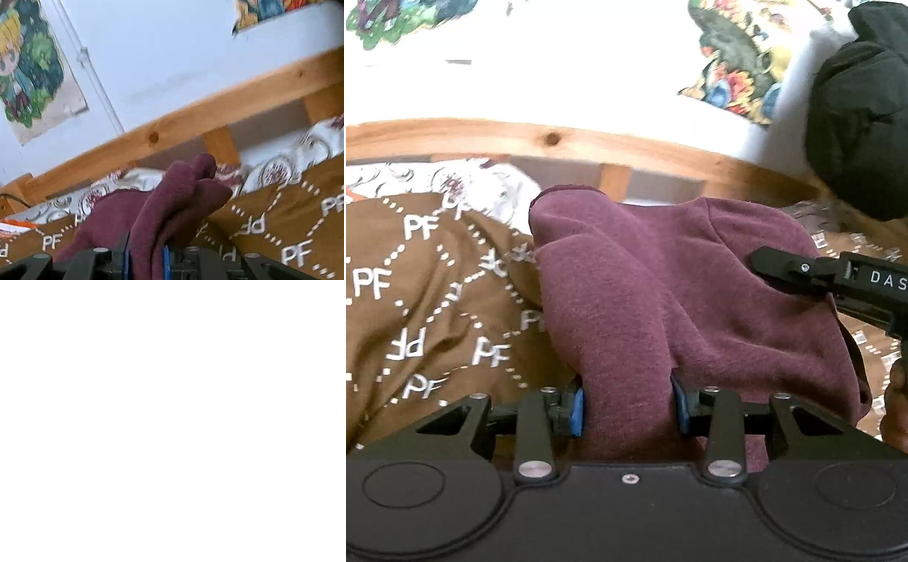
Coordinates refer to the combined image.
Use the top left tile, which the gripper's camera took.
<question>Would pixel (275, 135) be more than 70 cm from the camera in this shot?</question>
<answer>No</answer>
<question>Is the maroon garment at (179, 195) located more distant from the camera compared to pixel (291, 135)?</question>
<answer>No</answer>
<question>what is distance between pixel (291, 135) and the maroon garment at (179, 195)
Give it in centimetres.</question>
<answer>38.1 cm</answer>
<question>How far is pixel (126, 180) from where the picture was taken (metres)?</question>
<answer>0.515 m</answer>
